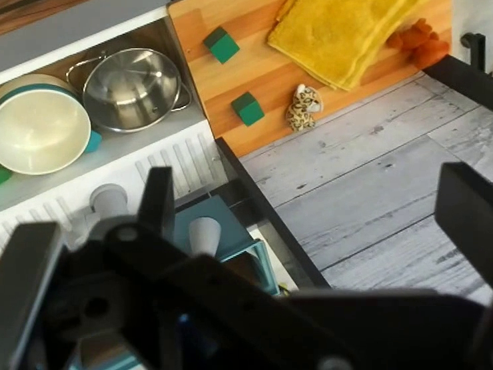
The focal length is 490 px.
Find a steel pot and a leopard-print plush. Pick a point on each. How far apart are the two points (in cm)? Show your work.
Steel pot: pixel (131, 89), depth: about 66.3 cm
Leopard-print plush: pixel (301, 114), depth: about 67.8 cm
Difference across the image: about 23.5 cm
Depth difference = 67.8 - 66.3 = 1.5 cm
Straight-line distance = sqrt(difference across the image^2 + depth difference^2) = sqrt(23.5^2 + 1.5^2) = 23.5 cm
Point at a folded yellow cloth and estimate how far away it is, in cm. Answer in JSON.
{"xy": [350, 3], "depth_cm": 61.9}
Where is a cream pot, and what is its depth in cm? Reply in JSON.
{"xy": [38, 131], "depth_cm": 65.8}
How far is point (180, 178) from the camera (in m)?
0.672
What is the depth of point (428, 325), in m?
0.086
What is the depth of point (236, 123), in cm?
66.4
